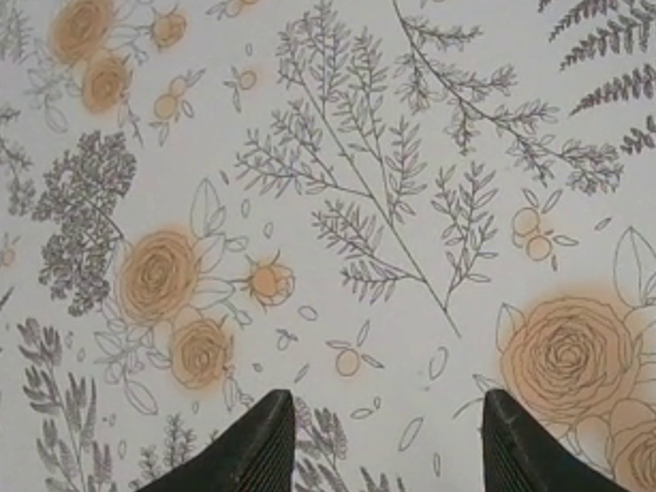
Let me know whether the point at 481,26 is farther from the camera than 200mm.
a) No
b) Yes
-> b)
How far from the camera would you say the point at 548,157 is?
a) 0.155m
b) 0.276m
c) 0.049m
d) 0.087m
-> b)
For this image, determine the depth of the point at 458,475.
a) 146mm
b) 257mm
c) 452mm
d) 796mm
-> b)
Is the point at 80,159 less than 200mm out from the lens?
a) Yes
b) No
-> b)
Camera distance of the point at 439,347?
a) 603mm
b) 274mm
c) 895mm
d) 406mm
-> b)
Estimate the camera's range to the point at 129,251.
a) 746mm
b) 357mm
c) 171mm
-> b)
